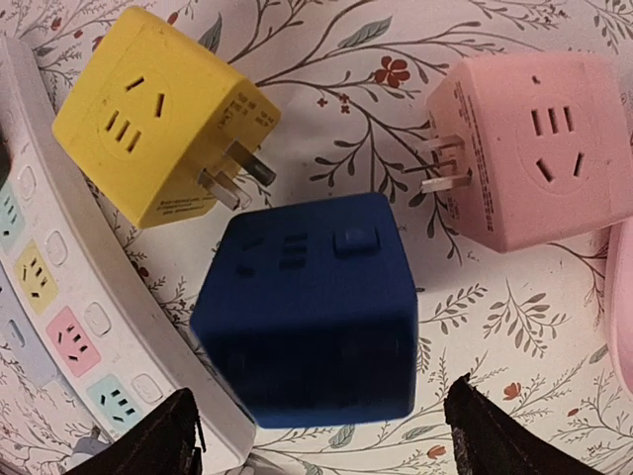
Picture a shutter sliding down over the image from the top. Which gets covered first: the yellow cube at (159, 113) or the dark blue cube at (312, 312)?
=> the yellow cube
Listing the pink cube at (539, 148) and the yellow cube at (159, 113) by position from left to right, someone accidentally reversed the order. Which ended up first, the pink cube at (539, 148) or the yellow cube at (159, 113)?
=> the pink cube
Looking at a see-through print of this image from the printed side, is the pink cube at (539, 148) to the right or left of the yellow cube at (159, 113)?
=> right
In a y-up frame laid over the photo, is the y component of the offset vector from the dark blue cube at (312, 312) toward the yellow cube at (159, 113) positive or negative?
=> positive
